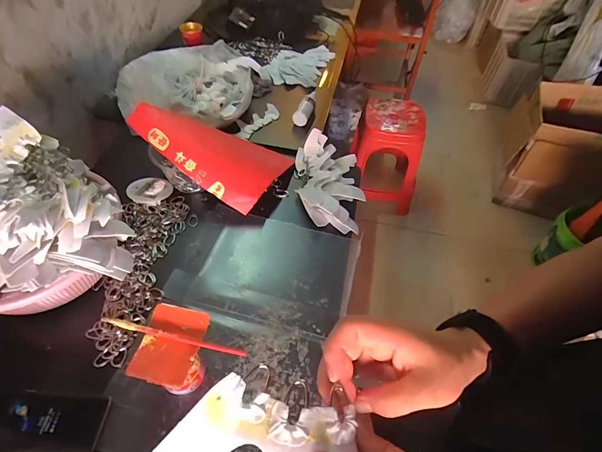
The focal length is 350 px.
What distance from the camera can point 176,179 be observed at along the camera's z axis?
718 millimetres

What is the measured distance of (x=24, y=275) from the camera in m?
0.457

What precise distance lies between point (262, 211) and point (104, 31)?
2.211 ft

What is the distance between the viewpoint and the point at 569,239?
1468mm

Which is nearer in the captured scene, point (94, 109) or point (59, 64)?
point (59, 64)

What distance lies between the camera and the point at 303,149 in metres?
0.817

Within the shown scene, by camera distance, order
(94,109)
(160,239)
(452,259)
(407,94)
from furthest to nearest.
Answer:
1. (407,94)
2. (452,259)
3. (94,109)
4. (160,239)

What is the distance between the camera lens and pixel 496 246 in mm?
1807

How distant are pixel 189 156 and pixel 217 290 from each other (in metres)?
0.266

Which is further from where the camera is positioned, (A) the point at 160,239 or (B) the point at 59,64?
(B) the point at 59,64

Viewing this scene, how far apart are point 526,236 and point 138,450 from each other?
197.6 cm

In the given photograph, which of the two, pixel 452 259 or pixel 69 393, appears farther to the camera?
pixel 452 259

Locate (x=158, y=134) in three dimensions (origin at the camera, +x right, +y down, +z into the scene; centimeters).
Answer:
(-27.6, -17.6, 67.3)

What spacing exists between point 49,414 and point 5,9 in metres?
0.712

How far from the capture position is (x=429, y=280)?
5.863ft

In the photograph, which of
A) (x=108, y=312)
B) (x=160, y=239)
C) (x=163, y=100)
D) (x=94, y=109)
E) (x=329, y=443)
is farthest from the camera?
(x=94, y=109)

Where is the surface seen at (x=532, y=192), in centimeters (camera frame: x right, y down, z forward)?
(118.6, -17.2, 179.1)

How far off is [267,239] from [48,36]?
0.653 metres

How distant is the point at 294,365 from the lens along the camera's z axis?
0.536 m

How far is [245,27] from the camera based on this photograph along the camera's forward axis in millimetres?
1205

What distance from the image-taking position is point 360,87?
219.7 centimetres

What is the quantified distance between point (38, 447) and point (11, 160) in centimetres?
38.1

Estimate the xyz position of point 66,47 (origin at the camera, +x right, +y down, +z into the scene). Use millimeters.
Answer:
(-544, -414, 810)
